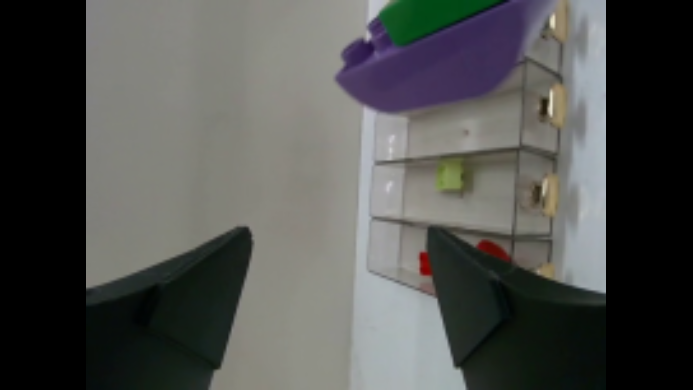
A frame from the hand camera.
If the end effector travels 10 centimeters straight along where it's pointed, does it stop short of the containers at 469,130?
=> yes
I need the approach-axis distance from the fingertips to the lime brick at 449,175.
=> about 18.1 centimeters
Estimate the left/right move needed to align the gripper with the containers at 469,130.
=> right: 15.9 centimeters
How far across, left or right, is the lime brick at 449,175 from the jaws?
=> right: 12.8 centimeters
